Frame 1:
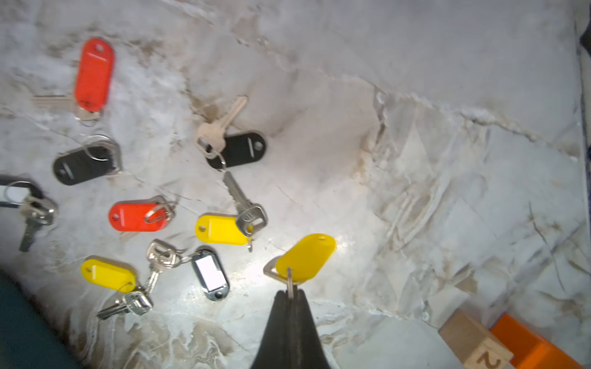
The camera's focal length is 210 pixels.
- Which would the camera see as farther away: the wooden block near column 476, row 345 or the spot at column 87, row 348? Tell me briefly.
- Probably the spot at column 87, row 348.
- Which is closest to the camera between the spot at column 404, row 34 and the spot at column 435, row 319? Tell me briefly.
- Closer: the spot at column 404, row 34
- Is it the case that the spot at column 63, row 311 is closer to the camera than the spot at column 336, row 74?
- No.
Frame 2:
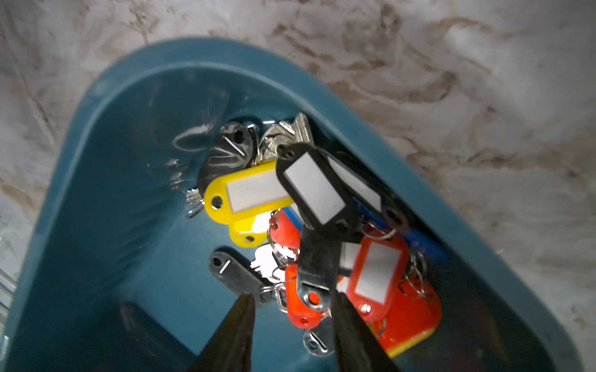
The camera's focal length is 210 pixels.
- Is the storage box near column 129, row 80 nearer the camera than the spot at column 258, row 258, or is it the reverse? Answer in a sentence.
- The storage box near column 129, row 80 sits closer.
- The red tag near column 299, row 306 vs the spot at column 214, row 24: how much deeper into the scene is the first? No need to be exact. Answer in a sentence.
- The red tag near column 299, row 306 sits 25 mm further back.
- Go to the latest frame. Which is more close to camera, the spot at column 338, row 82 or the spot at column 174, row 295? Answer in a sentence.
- Pretty sure it's the spot at column 338, row 82.
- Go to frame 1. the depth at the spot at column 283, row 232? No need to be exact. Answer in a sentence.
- The camera is 179 mm from the spot at column 283, row 232.
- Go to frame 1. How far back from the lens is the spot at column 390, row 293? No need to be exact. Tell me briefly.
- About 190 mm from the camera.
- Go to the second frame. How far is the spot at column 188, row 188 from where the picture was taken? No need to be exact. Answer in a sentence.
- That's 124 mm.
